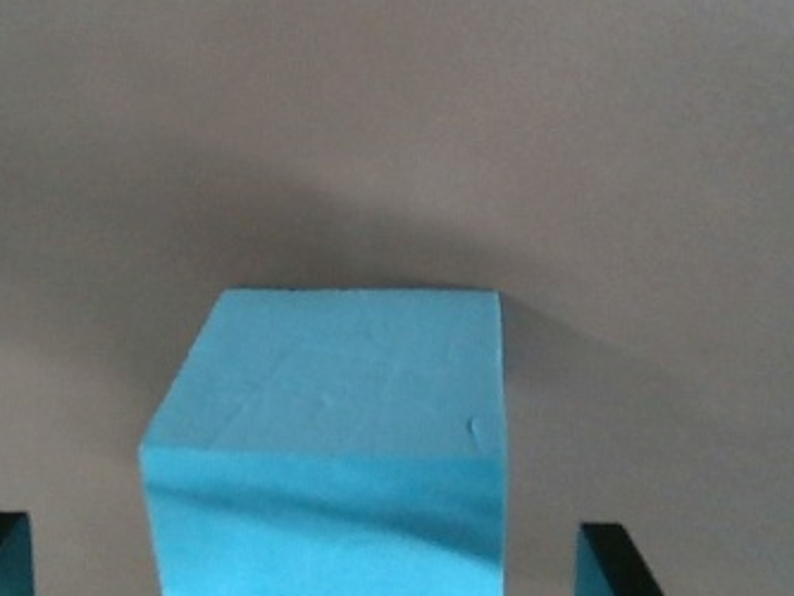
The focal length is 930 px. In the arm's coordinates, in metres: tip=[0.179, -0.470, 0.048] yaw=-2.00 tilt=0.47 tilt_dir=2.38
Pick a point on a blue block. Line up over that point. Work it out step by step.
Blue block: at (320, 456)
Going straight down, the gripper lands at: (304, 567)
Offset right in the image ~ 0.004 m
Offset up in the image ~ 0.028 m
Image right, in the arm's axes = (cos(yaw), sin(yaw)) = (cos(-2.00), sin(-2.00)) = (-0.416, -0.909)
Image up, in the arm's axes = (-sin(yaw), cos(yaw)) = (0.909, -0.416)
Move = offset right * image right + offset up * image up = 0.004 * (-0.416, -0.909) + 0.028 * (0.909, -0.416) = (0.024, -0.015) m
Goal = tip + move = (0.179, -0.470) + (0.024, -0.015) = (0.203, -0.485) m
Length of the move = sqrt(0.024**2 + (-0.015)**2) = 0.028 m
Lined up already (within 0.02 m)? 0.028 >= 0.02, so no
